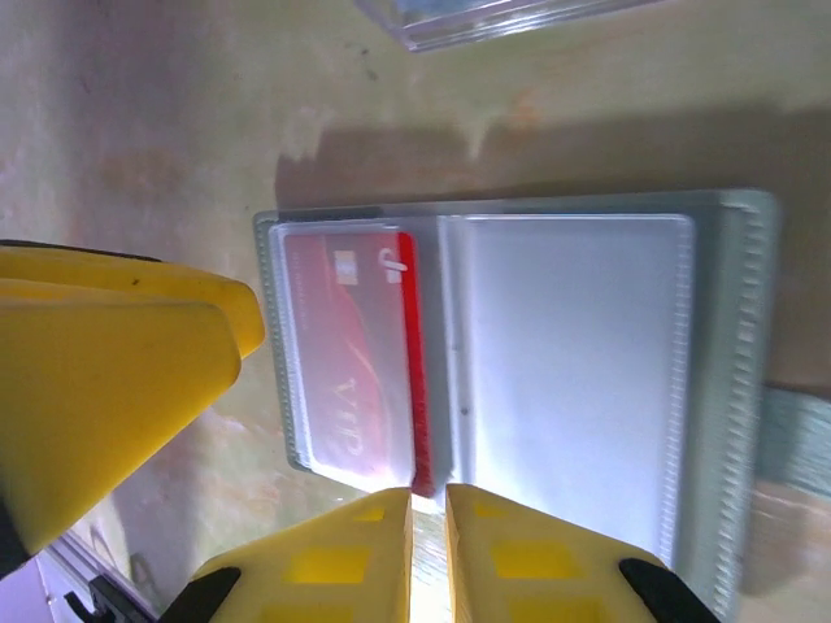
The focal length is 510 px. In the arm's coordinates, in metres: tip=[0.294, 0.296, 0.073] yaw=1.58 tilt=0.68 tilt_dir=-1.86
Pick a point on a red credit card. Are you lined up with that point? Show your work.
Red credit card: pixel (353, 282)
Where the gripper would land if lowered vertically: (547, 411)
Gap right in the picture: about -0.065 m
Gap up in the picture: about 0.029 m
Picture right, in the arm's axes = (cos(yaw), sin(yaw)) = (cos(1.58), sin(1.58)) = (-0.009, 1.000)
Picture up, in the arm's axes = (-sin(yaw), cos(yaw)) = (-1.000, -0.009)
Move = gap right * picture right + gap up * picture up = -0.065 * (-0.009, 1.000) + 0.029 * (-1.000, -0.009) = (-0.028, -0.065) m
Target = tip + move = (0.294, 0.296) + (-0.028, -0.065) = (0.266, 0.231) m
Distance to move = sqrt((-0.028)^2 + (-0.065)^2) = 0.071 m
Lined up (within 0.02 m)? 0.071 >= 0.02, so no
